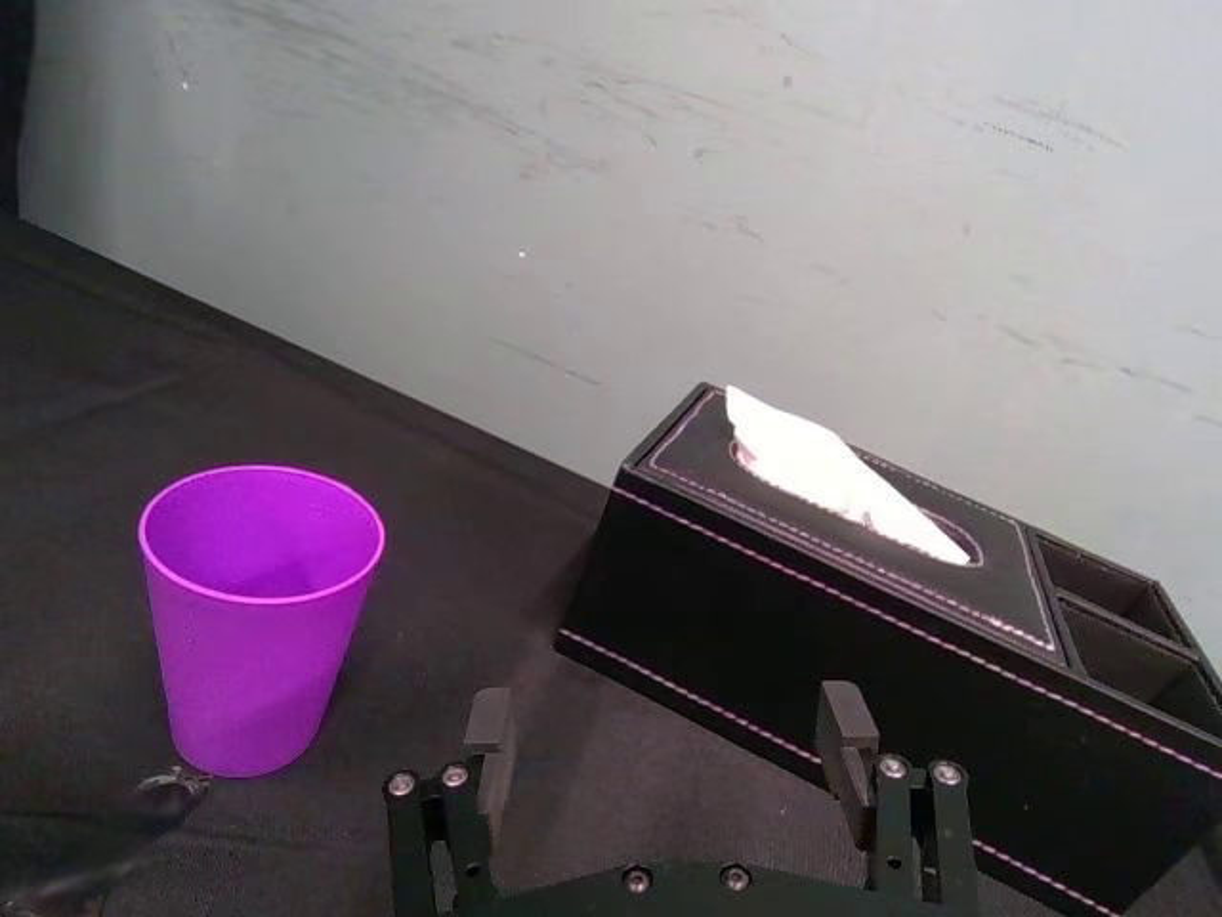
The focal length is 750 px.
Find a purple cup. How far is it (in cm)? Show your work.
Position in the image: (260, 553)
Edge pixels: (250, 467), (297, 757)
Size in the image = √((297 - 250)² + (757 - 467)²) = 294 px
True size ≈ 9.3 cm
Distance = focal length · true size / size in the image = 750 · 9.3 / 294 = 23.7 cm
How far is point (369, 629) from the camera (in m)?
0.302
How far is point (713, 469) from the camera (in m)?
0.302
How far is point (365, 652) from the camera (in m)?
0.292
